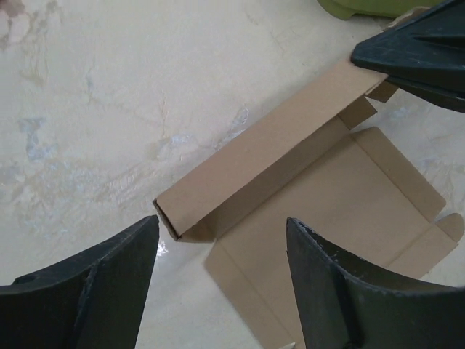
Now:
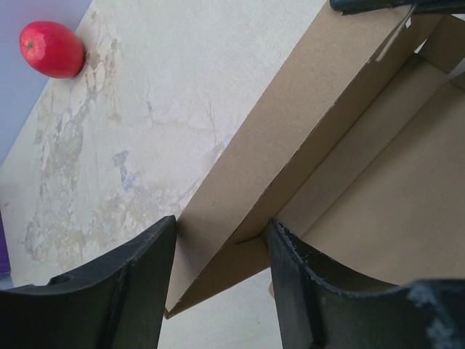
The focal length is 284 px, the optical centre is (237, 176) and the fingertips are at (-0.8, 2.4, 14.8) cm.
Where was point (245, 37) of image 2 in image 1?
[207, 60]
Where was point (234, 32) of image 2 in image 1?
[198, 52]
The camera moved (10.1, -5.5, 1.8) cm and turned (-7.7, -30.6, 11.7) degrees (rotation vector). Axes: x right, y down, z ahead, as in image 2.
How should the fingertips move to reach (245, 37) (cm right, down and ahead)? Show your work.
Same point in image 1: (207, 60)
Lens distortion: small
Without the rotation = (207, 60) rotated by (7.7, 30.6, -11.7) degrees = (337, -5)
Parallax in x = 337 - 245 = 92 px
Pixels from centre = 337 - 237 = 100 px
Depth = (focal length × move right - pixels from centre × move ahead) / parallax = (284 × 10.1 - 100 × 1.8) / 92 = (2868.4 - 180) / 92 = 2688.4 / 92 = 29.2 cm
Right of the camera = (x - centre x) × depth / focal length = (245 - 237) × 29.2 / 284 = 0.8 cm
Down from the camera = (y - centre y) × depth / focal length = (37 - 176) × 29.2 / 284 = -14.3 cm
From the fingertips = (right, down, depth) - fingertips = (0.8, -14.3, 29.2) - (-0.8, 2.4, 14.8) = (1.6, -16.7, 14.4) cm
If I closed now, would that point be between the fingertips? no
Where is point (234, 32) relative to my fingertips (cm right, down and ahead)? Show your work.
Same point in image 1: (198, 52)
Lens distortion: small
Without the rotation = (198, 52) rotated by (7.7, 30.6, -11.7) degrees = (325, -9)
Parallax in x = 325 - 234 = 91 px
Pixels from centre = 325 - 237 = 88 px
Depth = (focal length × move right - pixels from centre × move ahead) / parallax = (284 × 10.1 - 88 × 1.8) / 91 = (2868.4 - 158.4) / 91 = 2710 / 91 = 29.8 cm
Right of the camera ≈ -0.3 cm
Down from the camera ≈ -15.3 cm
From the fingertips = (right, down, depth) - fingertips = (-0.3, -15.3, 29.8) - (-0.8, 2.4, 14.8) = (0.5, -17.7, 15.0) cm
If I closed now, would that point be between the fingertips? no
